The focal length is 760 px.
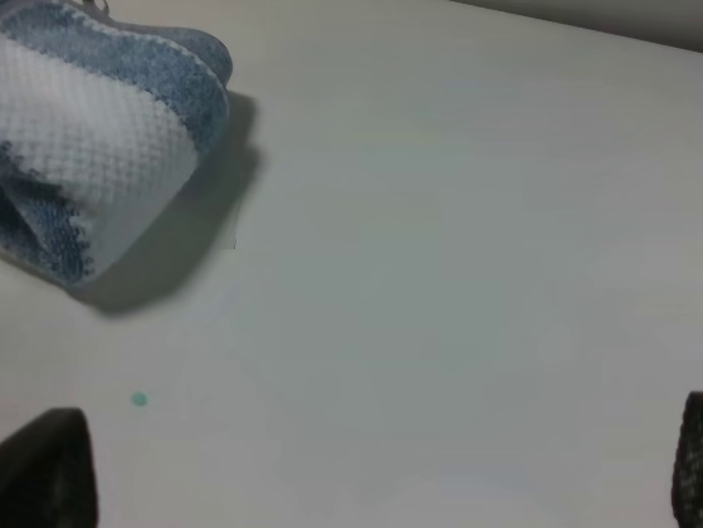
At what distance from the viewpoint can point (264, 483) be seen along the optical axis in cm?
37.3

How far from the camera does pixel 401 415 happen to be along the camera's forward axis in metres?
0.41

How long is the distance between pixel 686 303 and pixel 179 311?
31.0 cm

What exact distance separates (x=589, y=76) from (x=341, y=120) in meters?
0.22

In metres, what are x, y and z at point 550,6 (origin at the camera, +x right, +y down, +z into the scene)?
(0.171, -0.221, 0.658)

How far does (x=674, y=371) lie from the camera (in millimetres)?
448

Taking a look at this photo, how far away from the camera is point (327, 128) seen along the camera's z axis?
536 millimetres

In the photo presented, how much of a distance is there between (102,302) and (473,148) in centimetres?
27.4

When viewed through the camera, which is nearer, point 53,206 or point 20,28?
point 53,206

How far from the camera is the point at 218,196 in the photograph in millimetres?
484

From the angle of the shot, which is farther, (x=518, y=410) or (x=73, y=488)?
(x=518, y=410)

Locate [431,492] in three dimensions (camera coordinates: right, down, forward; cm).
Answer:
(4.0, 11.3, 38.1)

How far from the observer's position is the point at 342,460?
385 mm

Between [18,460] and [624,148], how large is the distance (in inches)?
21.46

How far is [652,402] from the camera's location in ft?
1.42

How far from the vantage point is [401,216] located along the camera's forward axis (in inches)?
19.48

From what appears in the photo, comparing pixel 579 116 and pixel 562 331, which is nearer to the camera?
pixel 562 331

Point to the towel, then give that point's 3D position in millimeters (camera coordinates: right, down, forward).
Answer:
(79,135), at (-137, -65, 391)
